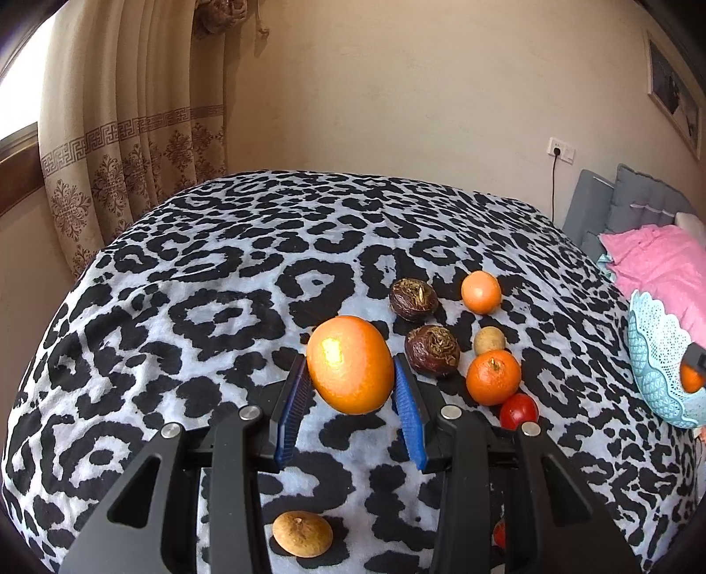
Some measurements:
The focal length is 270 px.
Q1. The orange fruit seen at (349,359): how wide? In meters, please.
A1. Approx. 0.034 meters.

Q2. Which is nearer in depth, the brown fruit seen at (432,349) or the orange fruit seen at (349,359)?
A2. The orange fruit.

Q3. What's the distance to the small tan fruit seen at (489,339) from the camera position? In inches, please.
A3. Approx. 7.1 inches.

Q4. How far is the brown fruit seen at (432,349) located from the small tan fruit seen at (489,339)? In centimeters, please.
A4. Approx. 4.9 centimeters.

